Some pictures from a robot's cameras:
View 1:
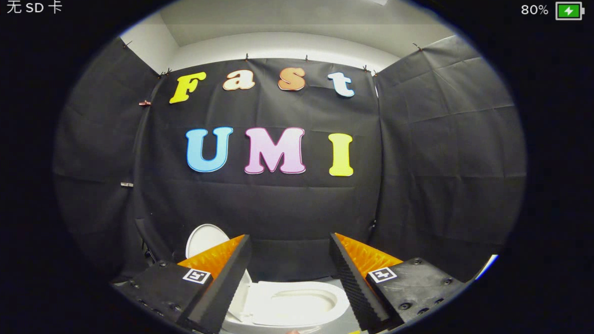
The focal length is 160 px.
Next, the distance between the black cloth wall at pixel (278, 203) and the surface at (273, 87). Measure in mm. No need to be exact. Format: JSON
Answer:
{"value_mm": 915}
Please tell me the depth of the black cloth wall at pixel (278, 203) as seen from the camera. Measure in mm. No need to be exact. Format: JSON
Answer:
{"value_mm": 963}
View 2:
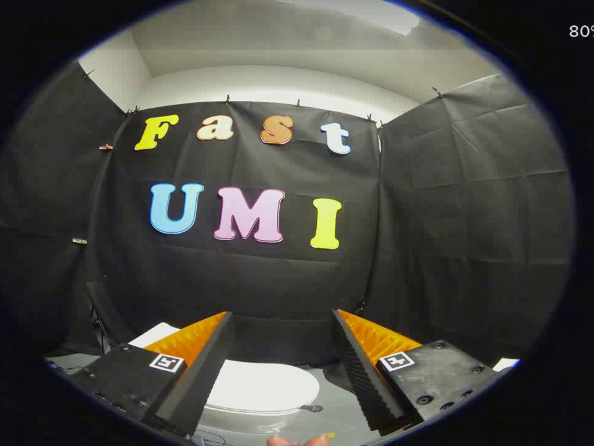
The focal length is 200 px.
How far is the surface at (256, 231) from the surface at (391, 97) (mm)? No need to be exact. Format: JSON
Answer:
{"value_mm": 2118}
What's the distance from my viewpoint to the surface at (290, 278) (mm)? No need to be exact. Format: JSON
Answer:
{"value_mm": 1048}
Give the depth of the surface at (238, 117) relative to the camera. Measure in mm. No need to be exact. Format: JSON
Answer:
{"value_mm": 1099}
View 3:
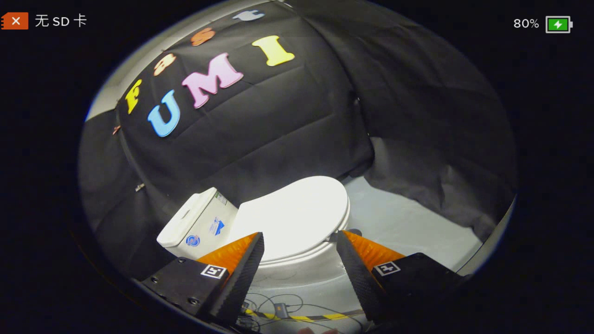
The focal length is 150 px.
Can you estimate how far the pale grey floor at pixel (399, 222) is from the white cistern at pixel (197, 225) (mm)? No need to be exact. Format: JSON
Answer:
{"value_mm": 932}
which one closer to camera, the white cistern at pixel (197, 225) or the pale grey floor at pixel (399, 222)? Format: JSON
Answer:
{"value": "white cistern"}
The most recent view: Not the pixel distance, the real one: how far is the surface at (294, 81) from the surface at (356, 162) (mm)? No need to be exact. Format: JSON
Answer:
{"value_mm": 796}
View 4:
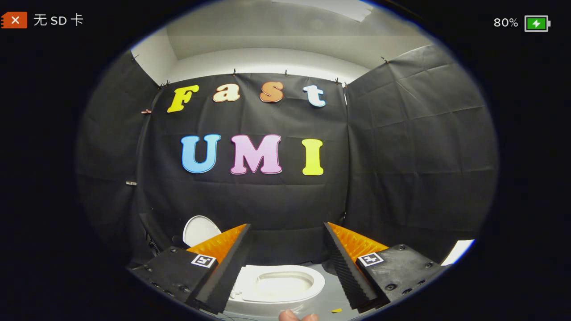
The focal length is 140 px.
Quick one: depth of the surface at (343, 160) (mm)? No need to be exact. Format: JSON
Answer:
{"value_mm": 1124}
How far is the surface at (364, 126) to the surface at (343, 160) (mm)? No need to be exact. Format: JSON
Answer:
{"value_mm": 362}
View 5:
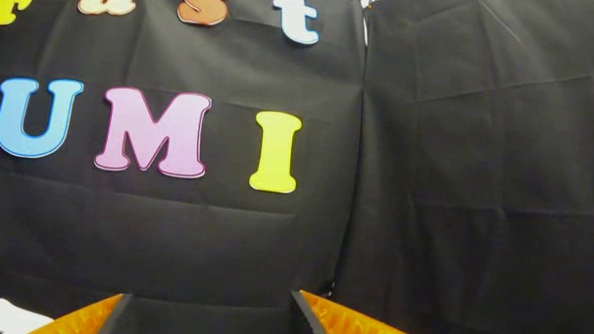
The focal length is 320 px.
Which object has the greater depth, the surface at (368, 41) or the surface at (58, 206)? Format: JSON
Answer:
{"value": "surface at (368, 41)"}
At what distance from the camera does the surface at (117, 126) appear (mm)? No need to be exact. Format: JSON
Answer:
{"value_mm": 914}
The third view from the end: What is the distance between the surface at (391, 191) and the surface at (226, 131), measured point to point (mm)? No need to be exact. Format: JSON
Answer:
{"value_mm": 1178}
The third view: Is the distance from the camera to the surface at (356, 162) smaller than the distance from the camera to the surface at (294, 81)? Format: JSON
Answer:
{"value": false}
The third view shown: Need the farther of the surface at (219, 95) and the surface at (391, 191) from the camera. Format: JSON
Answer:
{"value": "surface at (391, 191)"}
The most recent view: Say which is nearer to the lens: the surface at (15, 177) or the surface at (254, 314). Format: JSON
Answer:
{"value": "surface at (15, 177)"}
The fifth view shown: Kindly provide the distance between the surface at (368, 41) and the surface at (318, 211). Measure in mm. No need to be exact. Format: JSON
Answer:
{"value_mm": 823}
